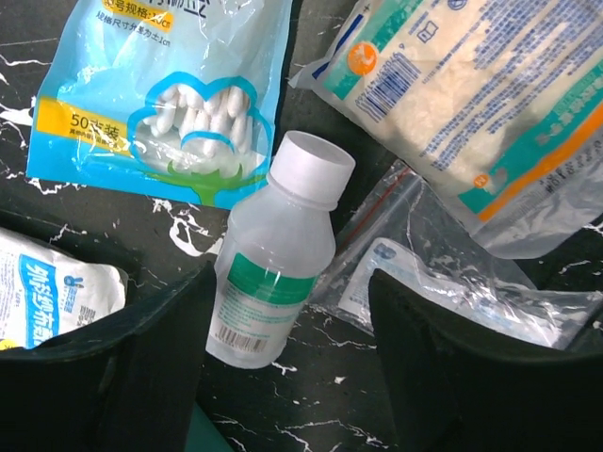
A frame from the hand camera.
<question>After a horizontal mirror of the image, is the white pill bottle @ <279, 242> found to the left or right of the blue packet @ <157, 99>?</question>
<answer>left</answer>
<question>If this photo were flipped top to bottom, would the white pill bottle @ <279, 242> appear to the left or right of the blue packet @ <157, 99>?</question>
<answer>right</answer>
